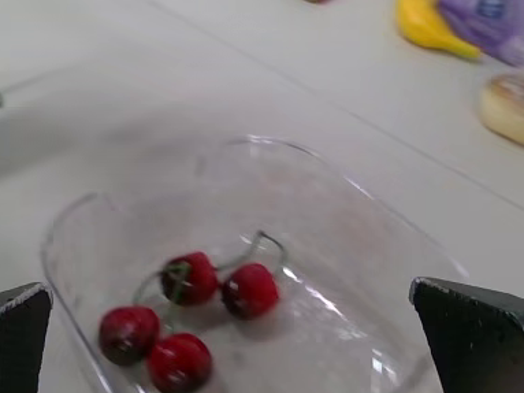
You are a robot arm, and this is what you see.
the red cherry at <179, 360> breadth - 3 centimeters
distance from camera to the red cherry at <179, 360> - 25 centimeters
